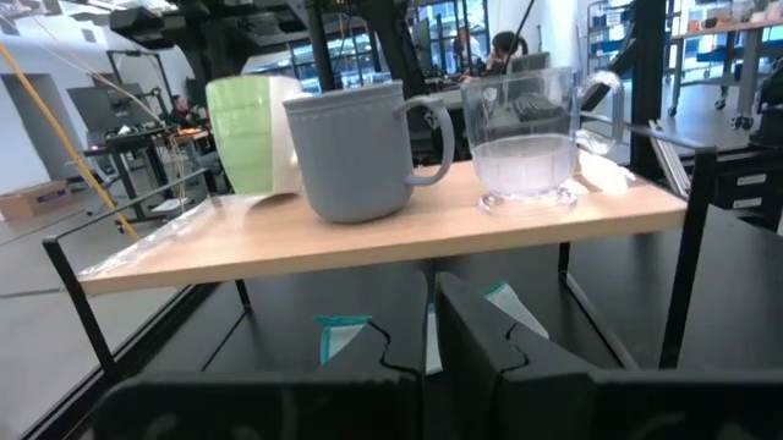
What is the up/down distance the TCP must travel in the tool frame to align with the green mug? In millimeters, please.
up by 12 millimeters

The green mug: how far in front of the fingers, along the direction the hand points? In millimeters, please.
around 237 millimeters

